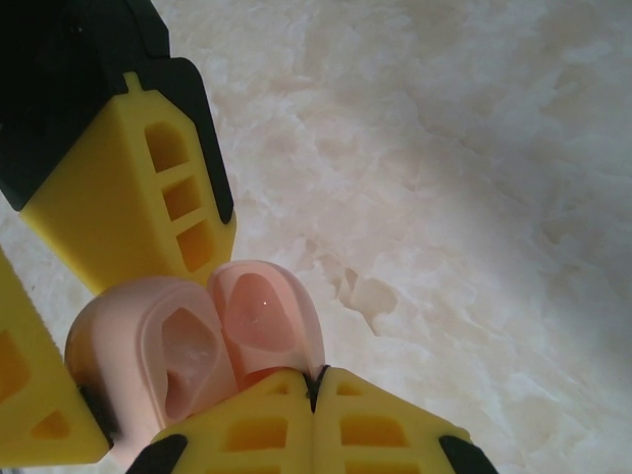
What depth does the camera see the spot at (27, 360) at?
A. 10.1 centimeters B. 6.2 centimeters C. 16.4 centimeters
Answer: B.
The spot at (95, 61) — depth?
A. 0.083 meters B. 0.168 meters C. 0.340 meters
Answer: A.
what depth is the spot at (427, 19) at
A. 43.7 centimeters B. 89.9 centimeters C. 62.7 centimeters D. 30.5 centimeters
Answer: D.
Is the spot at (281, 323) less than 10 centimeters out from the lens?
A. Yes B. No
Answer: A.
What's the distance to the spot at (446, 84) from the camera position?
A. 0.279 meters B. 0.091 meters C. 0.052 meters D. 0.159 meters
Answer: A.
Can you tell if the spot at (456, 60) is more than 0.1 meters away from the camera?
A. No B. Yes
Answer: B.
